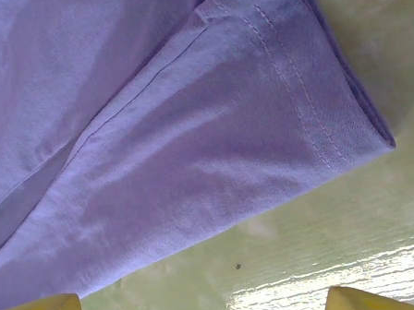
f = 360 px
1. How far into the scene is the shirt at pixel [305, 120], counting from the camera (millimetres)? Leave out the unit.
136
2. Do you need to move left to be aligned with the shirt at pixel [305, 120]? (yes/no)
No.
3. Quick one: in the hand's frame, is the shirt at pixel [305, 120] up or down from the tool line, and how far (millimetres)?
31 up
